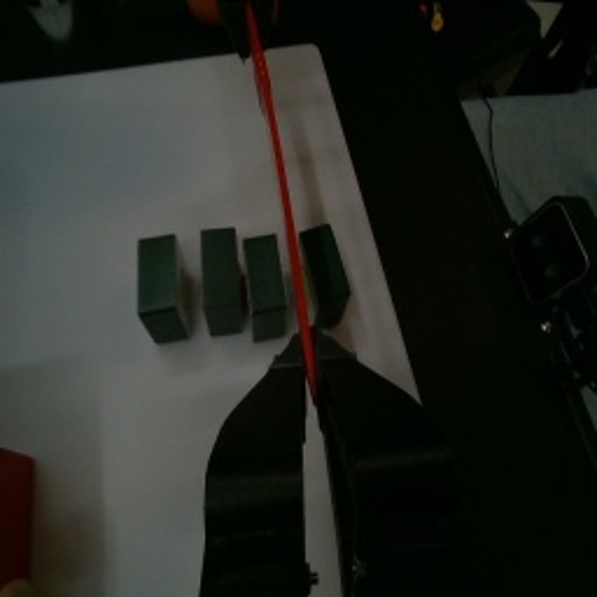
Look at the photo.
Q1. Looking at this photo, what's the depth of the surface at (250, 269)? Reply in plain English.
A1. In camera coordinates, the surface at (250, 269) has a depth of 0.180 metres.

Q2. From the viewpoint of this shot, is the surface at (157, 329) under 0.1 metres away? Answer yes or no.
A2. No

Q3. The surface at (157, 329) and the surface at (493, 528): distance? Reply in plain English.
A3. In the real scene, the surface at (157, 329) and the surface at (493, 528) are separated by 0.189 metres, point to point.

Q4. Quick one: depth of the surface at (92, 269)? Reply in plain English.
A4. From where the picture was taken, the surface at (92, 269) is about 0.214 metres away.

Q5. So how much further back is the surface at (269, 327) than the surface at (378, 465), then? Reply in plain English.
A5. Taking the surface at (378, 465) as the reference, the surface at (269, 327) is farther away by 0.119 metres.

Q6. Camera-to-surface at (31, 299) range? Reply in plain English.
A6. The photo places the surface at (31, 299) at a depth of 0.207 metres.

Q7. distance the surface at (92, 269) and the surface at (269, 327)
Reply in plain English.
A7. A straight line from the surface at (92, 269) to the surface at (269, 327) would be 0.114 metres long.

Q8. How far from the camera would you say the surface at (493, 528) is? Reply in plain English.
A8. The surface at (493, 528) appears at a camera distance of 0.182 metres.

